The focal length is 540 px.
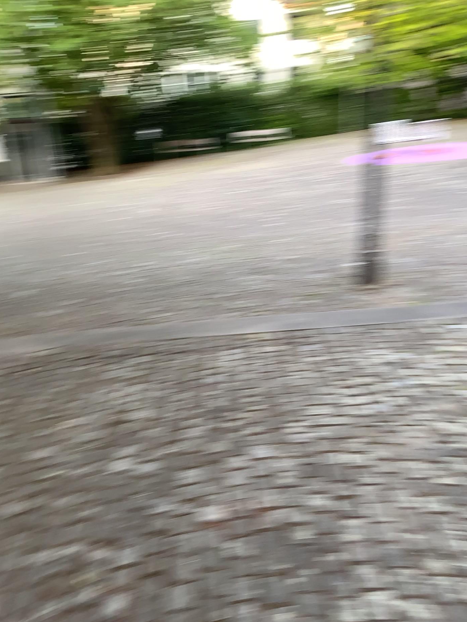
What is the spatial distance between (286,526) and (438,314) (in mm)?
2460

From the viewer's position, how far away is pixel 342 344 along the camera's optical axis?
363 centimetres

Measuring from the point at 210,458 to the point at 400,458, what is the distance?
33.5 inches

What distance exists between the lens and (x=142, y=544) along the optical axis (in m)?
2.00

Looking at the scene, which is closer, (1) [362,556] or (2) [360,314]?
(1) [362,556]

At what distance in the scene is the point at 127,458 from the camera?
2.55 m

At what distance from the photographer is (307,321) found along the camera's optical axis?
4138 mm

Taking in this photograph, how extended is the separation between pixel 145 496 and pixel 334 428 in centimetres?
97

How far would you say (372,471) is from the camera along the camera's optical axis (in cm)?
231

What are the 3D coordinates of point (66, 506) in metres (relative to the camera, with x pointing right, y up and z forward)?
(-0.69, -0.81, 2.24)

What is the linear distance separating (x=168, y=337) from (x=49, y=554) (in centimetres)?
218

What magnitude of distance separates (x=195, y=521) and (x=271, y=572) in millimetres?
391

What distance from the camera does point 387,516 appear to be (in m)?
2.04

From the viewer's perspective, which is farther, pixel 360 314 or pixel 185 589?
pixel 360 314

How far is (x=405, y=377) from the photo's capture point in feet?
10.1

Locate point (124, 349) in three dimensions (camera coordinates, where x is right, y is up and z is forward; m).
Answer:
(-0.77, -0.28, 3.85)

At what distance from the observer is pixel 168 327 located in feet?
14.0

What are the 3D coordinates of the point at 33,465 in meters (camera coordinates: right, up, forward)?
(-0.93, -0.73, 2.54)

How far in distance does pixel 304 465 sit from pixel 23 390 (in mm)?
1860

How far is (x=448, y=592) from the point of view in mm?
1695
